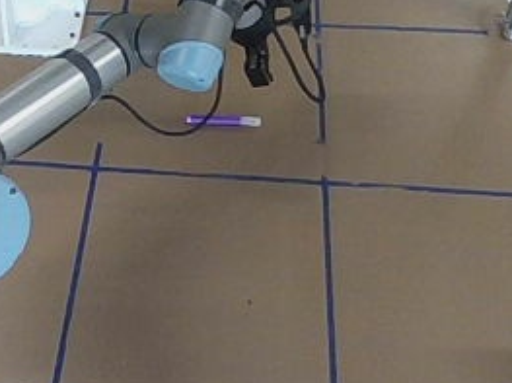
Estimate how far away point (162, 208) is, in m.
1.203
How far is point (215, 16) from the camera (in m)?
0.894
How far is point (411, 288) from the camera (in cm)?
112.1
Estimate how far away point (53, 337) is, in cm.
107.8
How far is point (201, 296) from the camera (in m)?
1.115
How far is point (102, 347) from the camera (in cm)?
106.4
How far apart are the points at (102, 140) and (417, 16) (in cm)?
71.0
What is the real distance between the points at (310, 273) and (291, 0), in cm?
42.0
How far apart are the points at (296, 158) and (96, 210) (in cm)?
36.3
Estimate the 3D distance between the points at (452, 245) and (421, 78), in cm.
37.7
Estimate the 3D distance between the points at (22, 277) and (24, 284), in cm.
1.5
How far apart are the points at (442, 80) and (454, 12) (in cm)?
20.6
